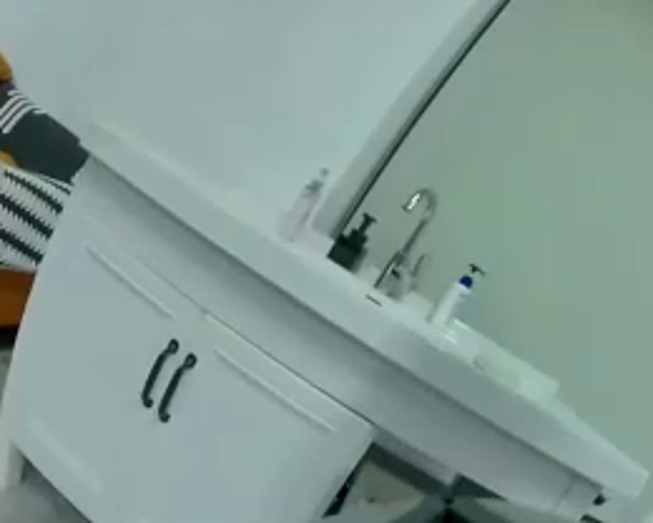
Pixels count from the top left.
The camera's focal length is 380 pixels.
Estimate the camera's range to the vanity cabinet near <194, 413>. Approx. 0.563 m
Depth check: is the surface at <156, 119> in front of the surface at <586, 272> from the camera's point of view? No
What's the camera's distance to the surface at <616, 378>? Approx. 0.919 m
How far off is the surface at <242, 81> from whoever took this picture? Approx. 1.143 m
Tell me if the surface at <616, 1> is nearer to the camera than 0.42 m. No
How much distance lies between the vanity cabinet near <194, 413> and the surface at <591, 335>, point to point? Approx. 1.087 m
